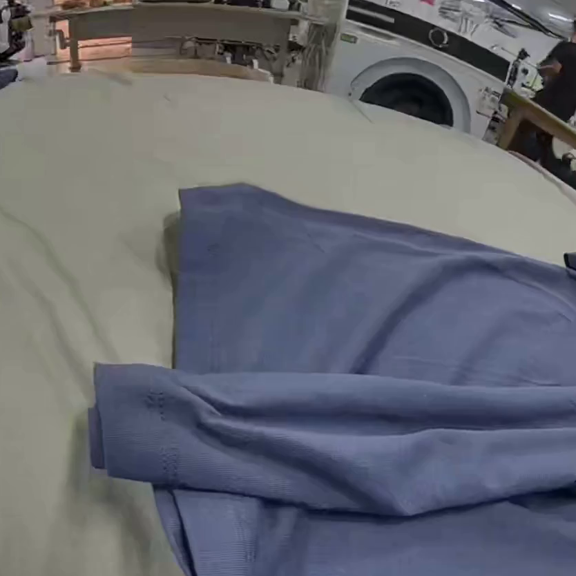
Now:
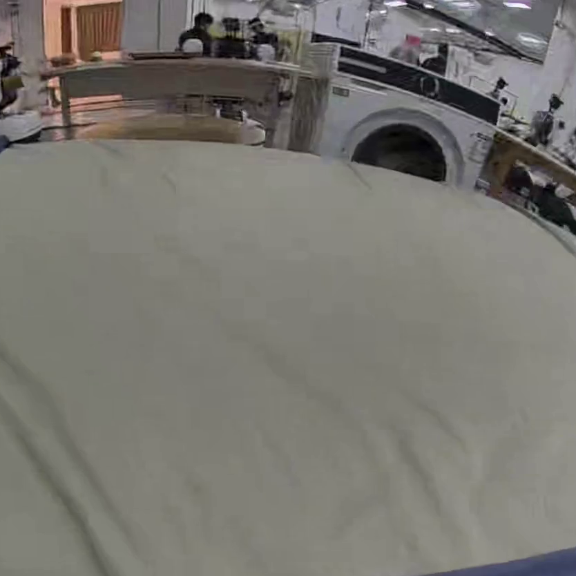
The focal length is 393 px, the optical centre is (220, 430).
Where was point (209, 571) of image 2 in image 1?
[175, 360]
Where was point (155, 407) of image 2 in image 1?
[140, 245]
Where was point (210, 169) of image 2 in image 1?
[212, 94]
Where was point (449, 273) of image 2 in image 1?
[435, 186]
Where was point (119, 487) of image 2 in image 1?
[100, 297]
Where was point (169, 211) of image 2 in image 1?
[169, 121]
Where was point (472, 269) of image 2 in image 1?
[460, 188]
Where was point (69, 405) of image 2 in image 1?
[63, 244]
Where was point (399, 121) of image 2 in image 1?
[406, 70]
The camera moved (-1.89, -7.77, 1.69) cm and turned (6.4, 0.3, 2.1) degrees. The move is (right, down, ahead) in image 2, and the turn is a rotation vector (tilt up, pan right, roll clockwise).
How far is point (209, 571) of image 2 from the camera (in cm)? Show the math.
Same point in image 1: (175, 360)
Lens distortion: small
With the camera's turn undone = (175, 360) rotated by (-6.4, -0.3, -2.1) degrees = (172, 406)
Shift in y = 406 - 571 = -165 px
Pixels from centre = 406 - 430 = -24 px
Depth = (focal length * move down - pixels from centre * move ahead) / shift = (393 * (-7.77) - (-24) * 1.69) / (-165) = (-3053.61 - (-40.56)) / (-165) = -3013.05 / (-165) = 18.3 cm
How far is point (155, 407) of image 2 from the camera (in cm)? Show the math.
Same point in image 1: (140, 245)
Lens distortion: too large to triangulate
Depth ≈ 22.9 cm
